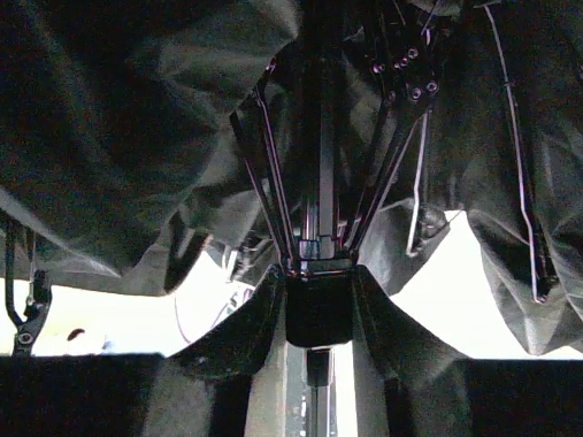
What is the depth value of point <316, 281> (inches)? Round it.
Approx. 5 inches
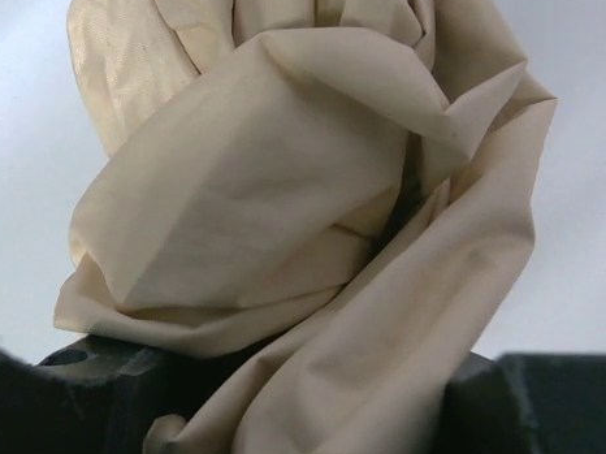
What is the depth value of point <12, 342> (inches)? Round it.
Approx. 12 inches
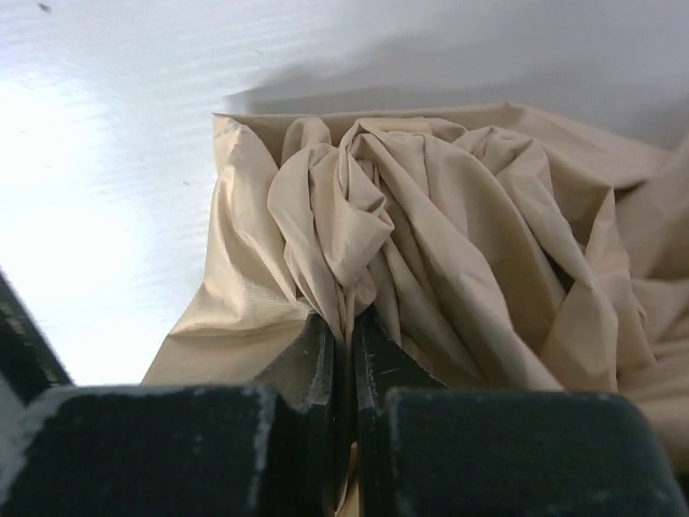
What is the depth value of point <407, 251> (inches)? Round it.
Approx. 6 inches
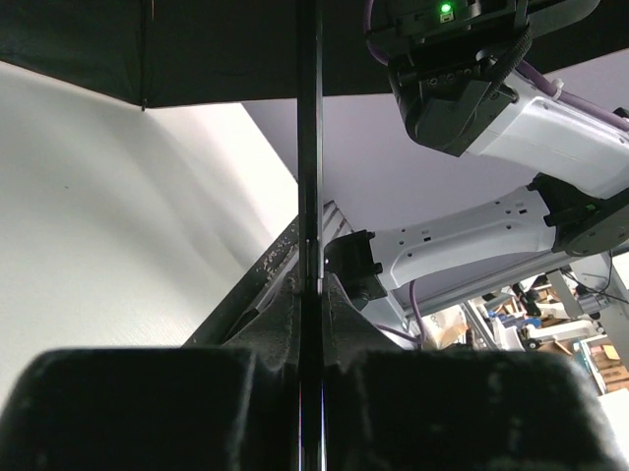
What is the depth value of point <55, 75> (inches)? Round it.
Approx. 16 inches
